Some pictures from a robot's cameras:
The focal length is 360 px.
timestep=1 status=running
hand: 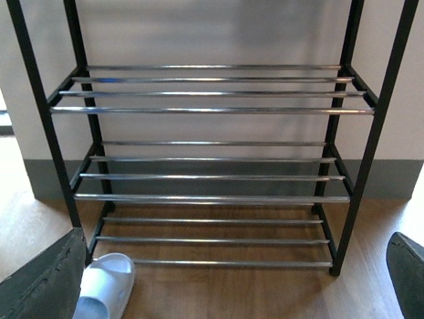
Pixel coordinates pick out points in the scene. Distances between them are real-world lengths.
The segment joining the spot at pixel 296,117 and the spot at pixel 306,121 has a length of 2.4 cm.
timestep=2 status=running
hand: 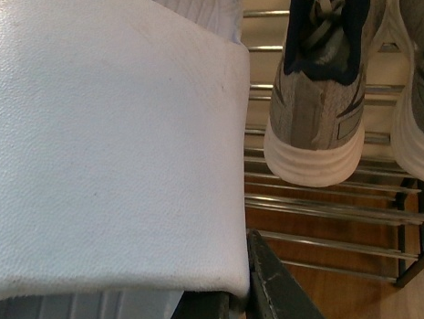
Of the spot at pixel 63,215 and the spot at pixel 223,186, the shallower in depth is the spot at pixel 63,215.
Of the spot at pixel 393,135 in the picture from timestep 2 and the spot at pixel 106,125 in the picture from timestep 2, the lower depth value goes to the spot at pixel 106,125 in the picture from timestep 2.
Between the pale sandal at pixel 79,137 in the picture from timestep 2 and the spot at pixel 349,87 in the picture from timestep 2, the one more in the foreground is the pale sandal at pixel 79,137 in the picture from timestep 2.
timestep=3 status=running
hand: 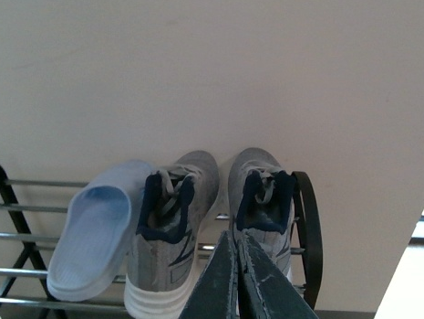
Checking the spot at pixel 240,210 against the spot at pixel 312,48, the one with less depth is the spot at pixel 240,210.
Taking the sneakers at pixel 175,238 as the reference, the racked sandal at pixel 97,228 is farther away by 11.9 cm.
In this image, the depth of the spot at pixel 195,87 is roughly 51.4 cm.
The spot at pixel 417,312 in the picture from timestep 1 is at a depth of 8.7 cm.
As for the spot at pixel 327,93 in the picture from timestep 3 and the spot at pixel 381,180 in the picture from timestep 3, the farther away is the spot at pixel 381,180 in the picture from timestep 3.
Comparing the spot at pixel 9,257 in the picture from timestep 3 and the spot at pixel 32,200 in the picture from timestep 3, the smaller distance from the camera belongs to the spot at pixel 32,200 in the picture from timestep 3.
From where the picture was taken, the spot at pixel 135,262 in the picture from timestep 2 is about 6.2 cm away.
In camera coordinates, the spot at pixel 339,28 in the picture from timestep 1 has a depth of 63.0 cm.
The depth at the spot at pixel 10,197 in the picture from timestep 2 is 6.0 cm.
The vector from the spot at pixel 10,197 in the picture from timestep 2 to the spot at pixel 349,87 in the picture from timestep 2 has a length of 24.1 cm.
